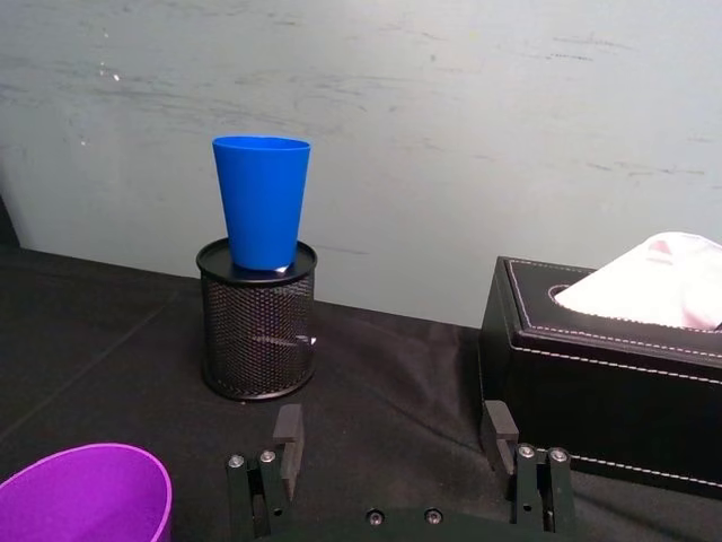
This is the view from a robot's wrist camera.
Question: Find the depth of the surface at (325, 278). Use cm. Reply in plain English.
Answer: The surface at (325, 278) is at a depth of 76.3cm.

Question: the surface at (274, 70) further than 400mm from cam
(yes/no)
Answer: Yes.

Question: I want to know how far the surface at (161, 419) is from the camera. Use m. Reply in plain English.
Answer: From where the picture was taken, the surface at (161, 419) is about 0.296m away.

